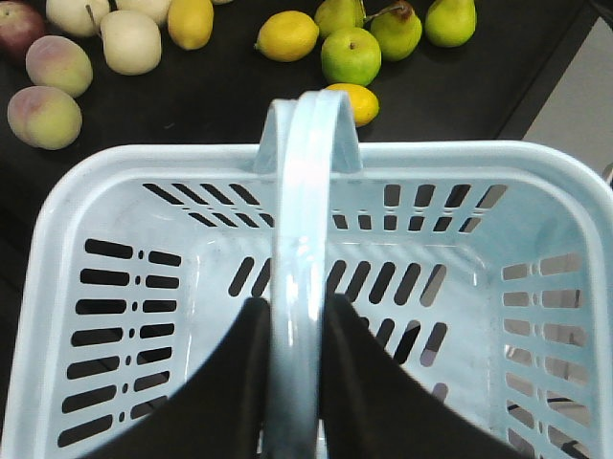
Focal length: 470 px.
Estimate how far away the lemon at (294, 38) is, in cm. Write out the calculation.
Actual size ≈ 7.4 cm
Endpoints: (261, 28), (314, 44)
Size in pixels = √((314 - 261)² + (44 - 28)²) = 55 px
Distance = focal length · actual size / size in pixels = 470 · 7.4 / 55 = 63.2 cm
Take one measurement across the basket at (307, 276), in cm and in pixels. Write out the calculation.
Actual size ≈ 9.0 cm
Endpoints: (307, 93), (307, 440)
Size in pixels = 440 - 93 = 347 px
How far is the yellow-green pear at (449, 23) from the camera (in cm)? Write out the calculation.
Actual size ≈ 6.7 cm
Endpoints: (424, 23), (475, 23)
Size in pixels = 475 - 424 = 51 px
Distance = focal length · actual size / size in pixels = 470 · 6.7 / 51 = 61.7 cm
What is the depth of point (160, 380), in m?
0.319
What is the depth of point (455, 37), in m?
0.658
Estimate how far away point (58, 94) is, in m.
0.576
